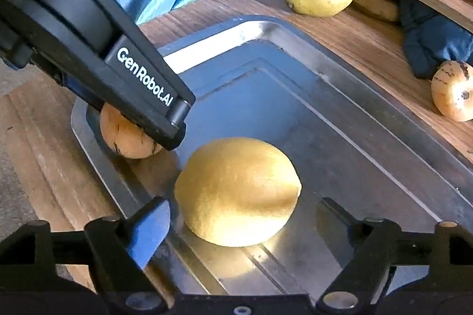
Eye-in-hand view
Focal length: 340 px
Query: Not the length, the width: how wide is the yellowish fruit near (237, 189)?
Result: 0.046 m
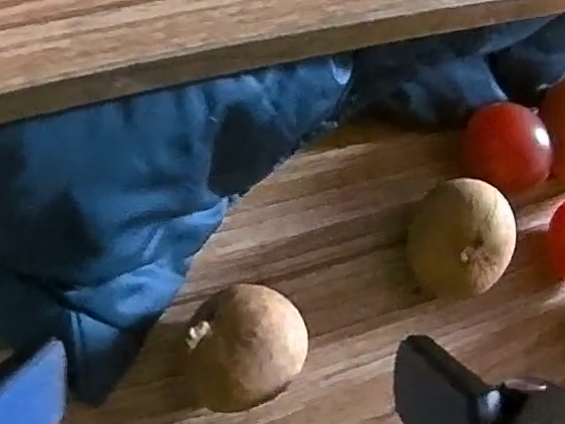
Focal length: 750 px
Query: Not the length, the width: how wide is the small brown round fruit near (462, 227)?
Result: 0.027 m
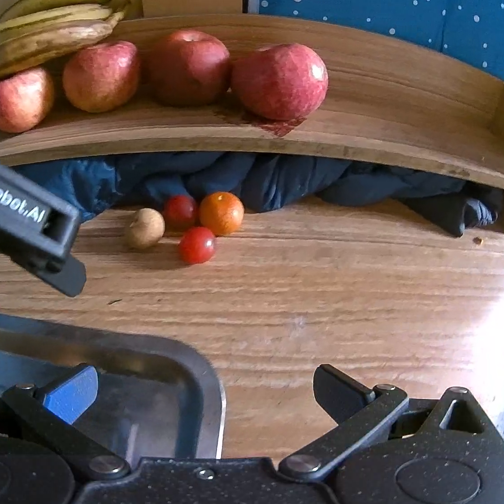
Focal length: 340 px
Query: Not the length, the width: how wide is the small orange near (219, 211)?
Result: 0.031 m
